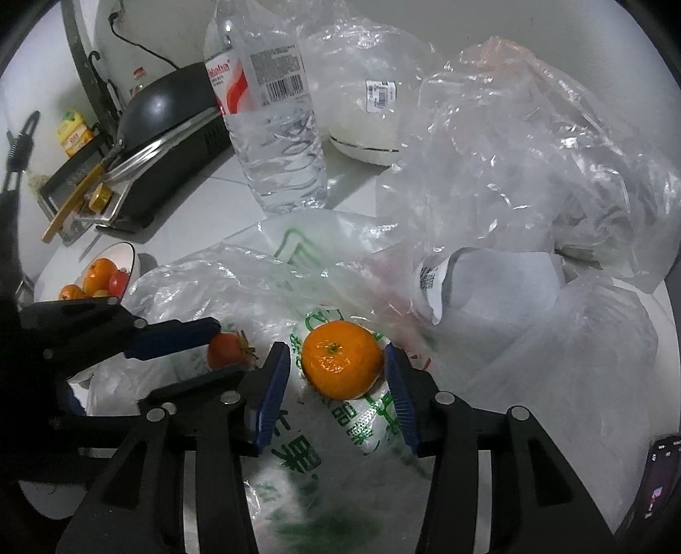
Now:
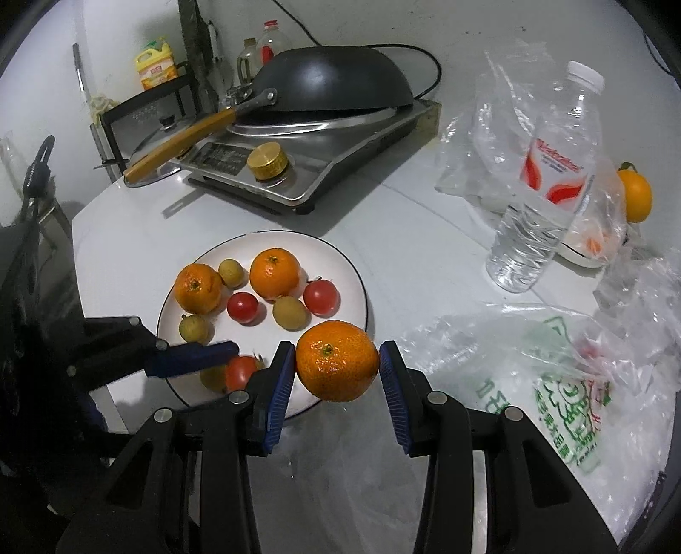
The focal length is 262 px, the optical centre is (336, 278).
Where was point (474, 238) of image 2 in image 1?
hidden
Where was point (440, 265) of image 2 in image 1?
[223, 228]
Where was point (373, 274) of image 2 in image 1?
[169, 256]
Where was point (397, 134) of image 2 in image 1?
hidden
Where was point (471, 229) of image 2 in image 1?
hidden
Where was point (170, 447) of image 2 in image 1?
on the gripper
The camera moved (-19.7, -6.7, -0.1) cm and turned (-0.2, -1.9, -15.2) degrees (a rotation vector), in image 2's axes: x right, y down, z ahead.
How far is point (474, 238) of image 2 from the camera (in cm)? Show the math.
Same point in image 1: hidden, so can't triangulate
Depth ≈ 27.7 cm
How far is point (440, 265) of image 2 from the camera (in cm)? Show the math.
Same point in image 1: (223, 228)
Lens distortion: too large to triangulate
Depth ≈ 25.4 cm
